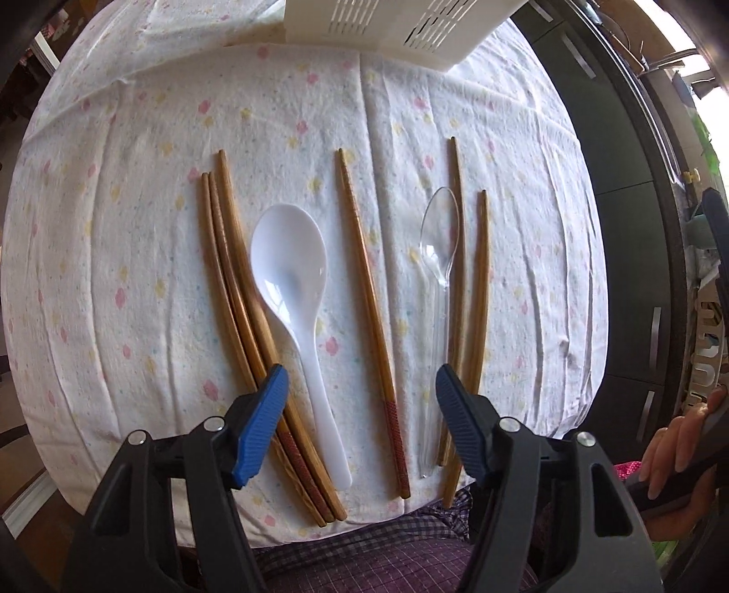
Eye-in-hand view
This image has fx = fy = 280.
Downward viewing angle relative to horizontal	73°
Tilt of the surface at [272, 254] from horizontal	3°
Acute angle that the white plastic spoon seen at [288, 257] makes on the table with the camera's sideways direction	84°
